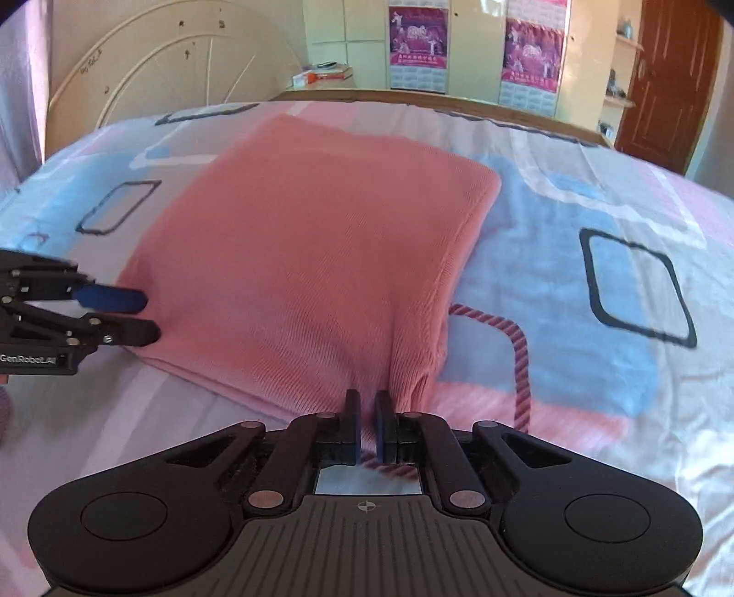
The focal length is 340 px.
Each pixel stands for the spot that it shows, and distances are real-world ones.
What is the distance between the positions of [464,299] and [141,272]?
237 mm

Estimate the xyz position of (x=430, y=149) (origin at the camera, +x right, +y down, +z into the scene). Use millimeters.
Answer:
(56, -154, 286)

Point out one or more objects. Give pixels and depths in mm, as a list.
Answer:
- wooden footboard (458, 104): 1507 mm
- cream headboard (174, 60): 981 mm

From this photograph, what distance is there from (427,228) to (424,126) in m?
0.265

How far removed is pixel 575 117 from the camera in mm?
1756

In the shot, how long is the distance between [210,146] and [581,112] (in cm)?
244.2

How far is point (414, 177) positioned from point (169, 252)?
7.97 inches

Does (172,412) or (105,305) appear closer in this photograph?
(172,412)

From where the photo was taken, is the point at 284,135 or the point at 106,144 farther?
the point at 106,144

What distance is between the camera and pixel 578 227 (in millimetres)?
249

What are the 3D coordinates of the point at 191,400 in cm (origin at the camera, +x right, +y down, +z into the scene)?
(-9.8, 4.6, 16.6)

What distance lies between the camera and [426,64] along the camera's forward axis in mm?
1854

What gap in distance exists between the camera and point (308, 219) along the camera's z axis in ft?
0.669

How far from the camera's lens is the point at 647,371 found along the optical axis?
0.161 m

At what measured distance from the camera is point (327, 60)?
78.49 inches

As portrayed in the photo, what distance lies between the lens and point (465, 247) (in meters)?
0.202

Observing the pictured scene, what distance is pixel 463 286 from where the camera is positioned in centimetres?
20.2

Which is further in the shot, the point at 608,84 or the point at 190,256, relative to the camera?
the point at 608,84
